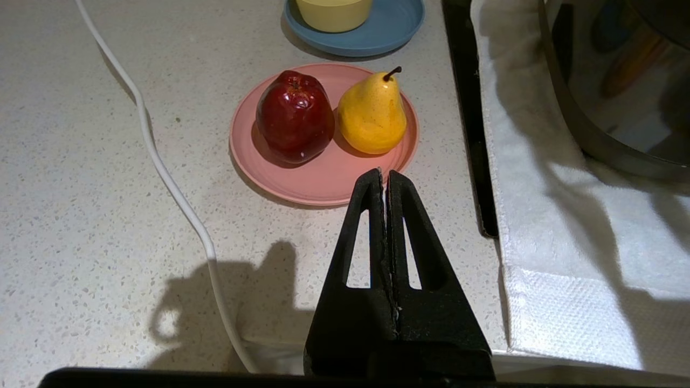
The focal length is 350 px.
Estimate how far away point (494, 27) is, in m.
0.47
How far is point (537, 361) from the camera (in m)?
0.29
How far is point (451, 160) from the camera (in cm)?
37.8
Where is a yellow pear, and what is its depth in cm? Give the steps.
Pixel: (372, 120)
Opposite edges: (368, 76), (375, 154)
Size in the image = √((375 − 368)² + (154 − 76)²) = 78 px
Real size ≈ 7.8 cm
Depth = focal length × real size / size in the image = 350 × 7.8 / 78 = 35.0 cm
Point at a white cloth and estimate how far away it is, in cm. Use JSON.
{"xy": [595, 224], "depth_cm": 33.2}
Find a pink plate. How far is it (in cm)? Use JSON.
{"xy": [315, 184], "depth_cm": 35.8}
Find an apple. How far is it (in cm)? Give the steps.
Pixel: (295, 120)
Opposite edges: (273, 81), (318, 153)
Size in the image = √((318 − 273)² + (153 − 81)²) = 85 px
Real size ≈ 7.9 cm
Depth = focal length × real size / size in the image = 350 × 7.9 / 85 = 32.5 cm
